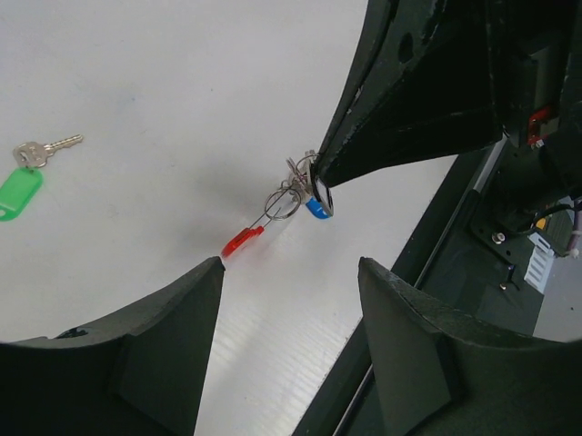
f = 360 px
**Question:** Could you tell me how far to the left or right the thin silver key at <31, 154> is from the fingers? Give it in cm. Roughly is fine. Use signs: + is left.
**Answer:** 22

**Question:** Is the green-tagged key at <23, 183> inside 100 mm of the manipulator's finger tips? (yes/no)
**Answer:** No

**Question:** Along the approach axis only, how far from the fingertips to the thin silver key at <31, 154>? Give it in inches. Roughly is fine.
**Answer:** 6

